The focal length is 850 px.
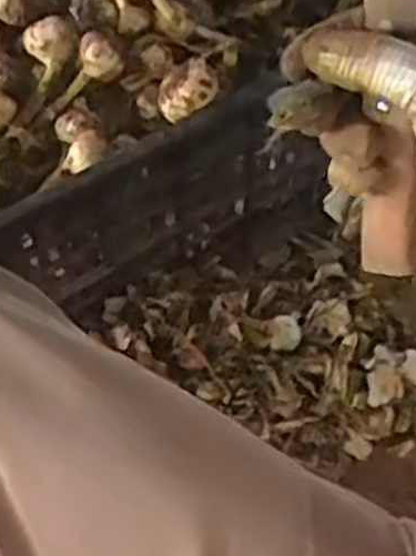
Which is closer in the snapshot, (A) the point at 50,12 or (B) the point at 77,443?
(B) the point at 77,443

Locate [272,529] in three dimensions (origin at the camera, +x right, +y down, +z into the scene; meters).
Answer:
(0.028, 0.113, 0.383)

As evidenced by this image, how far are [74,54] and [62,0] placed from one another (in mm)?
72

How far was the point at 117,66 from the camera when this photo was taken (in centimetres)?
64.5

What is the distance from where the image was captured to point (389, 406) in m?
0.763

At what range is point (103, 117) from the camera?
68.9 cm

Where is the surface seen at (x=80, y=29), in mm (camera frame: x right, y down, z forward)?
(-104, -202, 689)

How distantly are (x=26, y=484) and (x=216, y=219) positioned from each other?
0.434 meters

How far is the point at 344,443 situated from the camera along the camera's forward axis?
740 mm

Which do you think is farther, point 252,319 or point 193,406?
point 252,319

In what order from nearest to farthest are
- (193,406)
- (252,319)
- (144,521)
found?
(144,521) < (193,406) < (252,319)

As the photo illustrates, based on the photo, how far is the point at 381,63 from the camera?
35.7 cm

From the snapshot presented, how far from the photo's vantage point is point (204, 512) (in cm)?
37.7

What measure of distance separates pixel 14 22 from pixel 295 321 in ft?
1.122

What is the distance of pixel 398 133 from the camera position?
0.389 m

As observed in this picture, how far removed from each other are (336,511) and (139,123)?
14.39 inches

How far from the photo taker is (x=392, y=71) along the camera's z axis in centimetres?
35.8

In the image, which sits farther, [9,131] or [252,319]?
[252,319]

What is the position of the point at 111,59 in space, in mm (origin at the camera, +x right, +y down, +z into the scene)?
(-73, -165, 644)

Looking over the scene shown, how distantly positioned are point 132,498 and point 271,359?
34.8cm

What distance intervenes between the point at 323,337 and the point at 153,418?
0.378 metres

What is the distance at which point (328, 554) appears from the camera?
1.286ft

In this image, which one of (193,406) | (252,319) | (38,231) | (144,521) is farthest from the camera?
(252,319)
